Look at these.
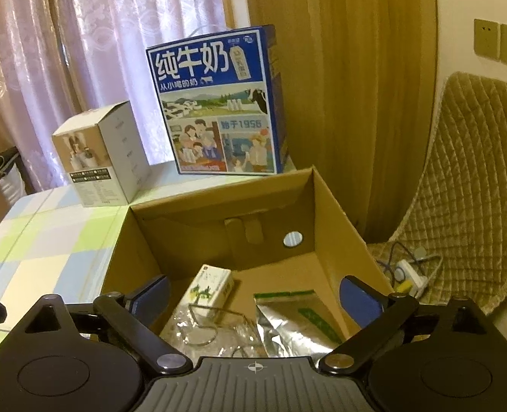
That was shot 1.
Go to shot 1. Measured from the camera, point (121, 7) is ninety-six centimetres away.
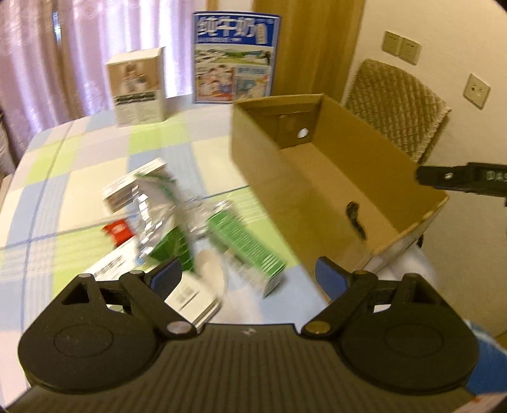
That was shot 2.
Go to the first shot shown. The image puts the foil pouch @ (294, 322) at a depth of twenty-five centimetres.
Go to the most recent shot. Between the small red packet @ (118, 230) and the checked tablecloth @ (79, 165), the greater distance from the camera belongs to the checked tablecloth.
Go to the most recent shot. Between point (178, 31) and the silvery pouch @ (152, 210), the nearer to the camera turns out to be the silvery pouch @ (152, 210).
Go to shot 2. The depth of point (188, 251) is thirty centimetres.
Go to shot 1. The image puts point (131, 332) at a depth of six centimetres.
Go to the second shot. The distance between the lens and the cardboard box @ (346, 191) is forty-four centimetres.
